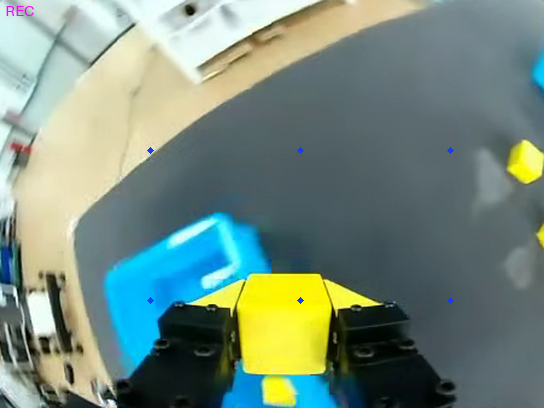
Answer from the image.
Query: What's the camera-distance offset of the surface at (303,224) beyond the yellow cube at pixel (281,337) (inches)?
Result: approx. 6.2 inches
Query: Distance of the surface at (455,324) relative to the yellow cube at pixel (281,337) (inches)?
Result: approx. 8.0 inches
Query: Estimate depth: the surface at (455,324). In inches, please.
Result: approx. 6.9 inches
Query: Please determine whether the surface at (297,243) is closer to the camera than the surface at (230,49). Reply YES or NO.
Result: YES
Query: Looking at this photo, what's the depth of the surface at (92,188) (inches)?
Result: approx. 55.8 inches
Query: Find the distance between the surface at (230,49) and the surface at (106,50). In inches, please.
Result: approx. 75.2 inches
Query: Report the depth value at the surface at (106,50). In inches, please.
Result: approx. 78.1 inches
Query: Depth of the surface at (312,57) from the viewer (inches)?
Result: approx. 11.3 inches
